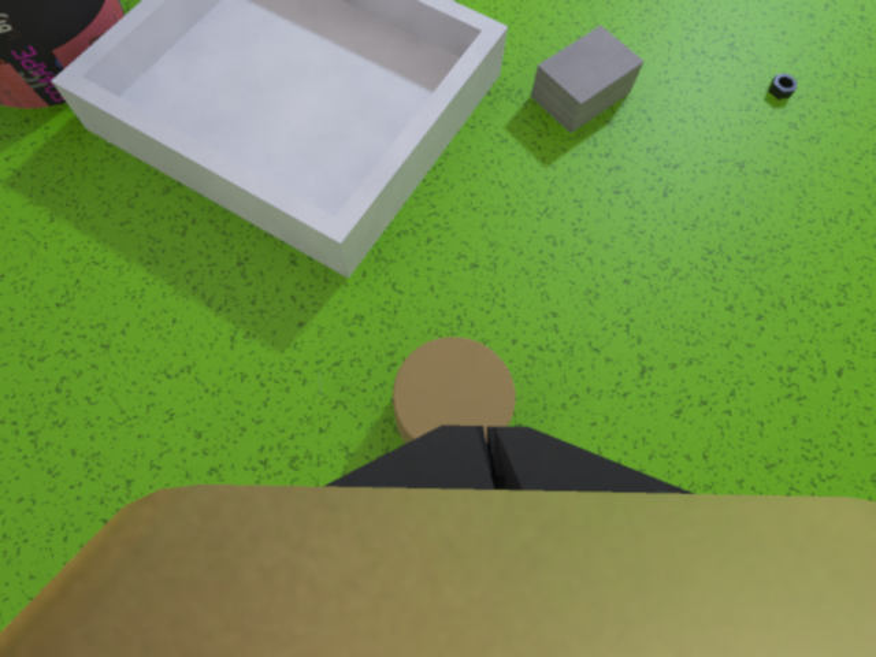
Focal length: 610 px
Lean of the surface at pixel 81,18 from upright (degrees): 3
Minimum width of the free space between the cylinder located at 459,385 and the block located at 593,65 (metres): 0.11
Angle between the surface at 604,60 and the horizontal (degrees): 0
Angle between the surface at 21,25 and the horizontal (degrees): 88
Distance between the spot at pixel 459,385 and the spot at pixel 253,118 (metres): 0.14
